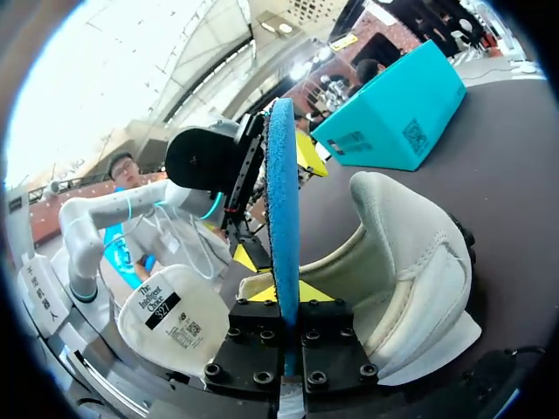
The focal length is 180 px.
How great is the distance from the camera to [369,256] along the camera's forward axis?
0.370ft

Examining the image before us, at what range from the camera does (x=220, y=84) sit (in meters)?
4.62

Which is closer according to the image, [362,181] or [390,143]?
[362,181]

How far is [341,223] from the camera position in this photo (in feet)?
1.04

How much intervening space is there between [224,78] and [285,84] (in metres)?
2.23

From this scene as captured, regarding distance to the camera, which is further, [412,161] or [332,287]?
[412,161]

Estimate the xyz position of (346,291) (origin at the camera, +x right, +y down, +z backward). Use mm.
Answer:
(41, 57, -126)

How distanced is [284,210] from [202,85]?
652.7 cm

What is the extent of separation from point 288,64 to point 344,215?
7.13m

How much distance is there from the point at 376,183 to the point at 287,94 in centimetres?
699.1

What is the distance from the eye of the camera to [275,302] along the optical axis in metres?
0.08

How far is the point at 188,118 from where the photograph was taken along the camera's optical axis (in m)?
4.83

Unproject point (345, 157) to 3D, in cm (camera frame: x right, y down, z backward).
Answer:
(14.4, -15.4, -46.5)

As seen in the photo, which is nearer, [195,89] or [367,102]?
[367,102]

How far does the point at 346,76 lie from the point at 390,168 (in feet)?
20.44

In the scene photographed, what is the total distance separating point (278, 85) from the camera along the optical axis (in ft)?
18.44

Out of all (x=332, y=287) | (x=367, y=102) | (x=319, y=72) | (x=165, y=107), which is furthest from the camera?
(x=319, y=72)

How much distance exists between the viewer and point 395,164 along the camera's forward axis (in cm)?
26.9

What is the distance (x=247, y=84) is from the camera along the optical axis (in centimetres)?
515.5

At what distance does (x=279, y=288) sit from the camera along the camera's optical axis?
69 mm

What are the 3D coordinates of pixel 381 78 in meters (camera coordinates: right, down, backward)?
(0.127, -0.193, -0.186)

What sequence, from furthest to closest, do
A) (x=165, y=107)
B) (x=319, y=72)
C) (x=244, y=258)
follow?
1. (x=319, y=72)
2. (x=165, y=107)
3. (x=244, y=258)

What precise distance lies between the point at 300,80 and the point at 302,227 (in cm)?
672.8
